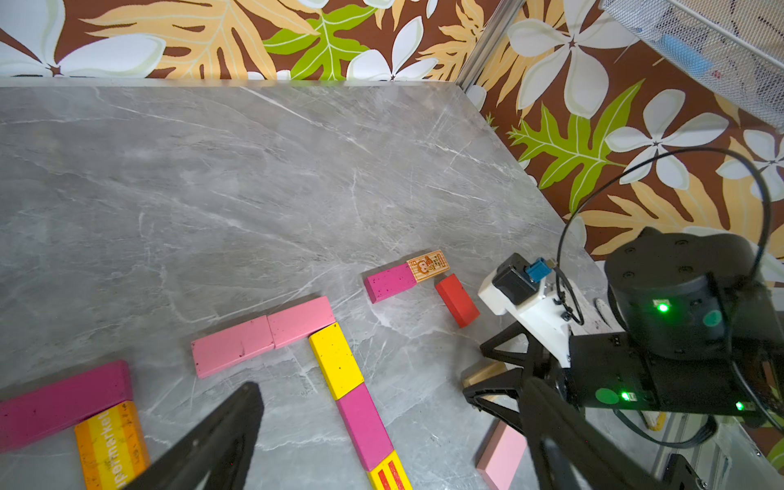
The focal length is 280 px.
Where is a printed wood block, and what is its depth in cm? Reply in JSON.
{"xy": [428, 266], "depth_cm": 36.1}
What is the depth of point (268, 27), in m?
0.396
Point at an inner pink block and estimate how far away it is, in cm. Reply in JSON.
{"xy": [301, 321], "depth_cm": 27.0}
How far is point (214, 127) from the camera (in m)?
0.351
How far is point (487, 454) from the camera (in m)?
0.287
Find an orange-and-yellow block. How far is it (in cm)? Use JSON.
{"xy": [112, 445], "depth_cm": 18.7}
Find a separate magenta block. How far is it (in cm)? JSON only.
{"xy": [390, 283], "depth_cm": 32.7}
